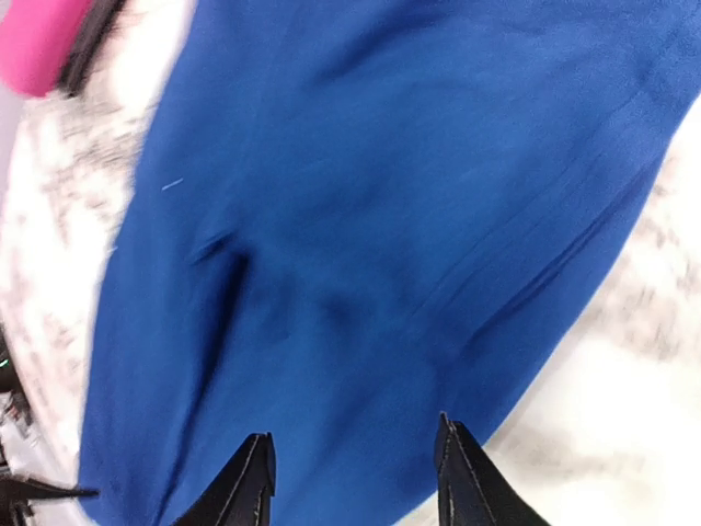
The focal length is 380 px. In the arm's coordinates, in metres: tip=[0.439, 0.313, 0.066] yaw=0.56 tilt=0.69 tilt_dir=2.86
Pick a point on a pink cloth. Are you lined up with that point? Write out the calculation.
Pink cloth: at (39, 60)
Spot straight below the gripper: (396, 408)
Error right in the image ≈ -0.271 m
Error up in the image ≈ 0.225 m
Image right, in the arm's axes = (cos(yaw), sin(yaw)) = (cos(0.56), sin(0.56)) = (0.847, 0.531)
Image up, in the arm's axes = (-sin(yaw), cos(yaw)) = (-0.531, 0.847)
Move = error right · image right + error up · image up = -0.271 · (0.847, 0.531) + 0.225 · (-0.531, 0.847) = (-0.349, 0.047) m
New position = tip + move = (0.439, 0.313) + (-0.349, 0.047) = (0.090, 0.360) m
Length of the move = √((-0.349)² + 0.047²) = 0.352 m
Lined up (within 0.02 m)? 0.352 ≥ 0.02, so no
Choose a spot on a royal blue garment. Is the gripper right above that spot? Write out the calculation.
Royal blue garment: at (392, 191)
Spot straight below the gripper: (396, 408)
Error right in the image ≈ -0.001 m
Error up in the image ≈ 0.077 m
Image right, in the arm's axes = (cos(yaw), sin(yaw)) = (cos(0.56), sin(0.56)) = (0.847, 0.531)
Image up, in the arm's axes = (-sin(yaw), cos(yaw)) = (-0.531, 0.847)
Move = error right · image right + error up · image up = -0.001 · (0.847, 0.531) + 0.077 · (-0.531, 0.847) = (-0.042, 0.065) m
New position = tip + move = (0.439, 0.313) + (-0.042, 0.065) = (0.397, 0.378) m
Length of the move = √((-0.042)² + 0.065²) = 0.077 m
Lined up (within 0.02 m)? 0.077 ≥ 0.02, so no
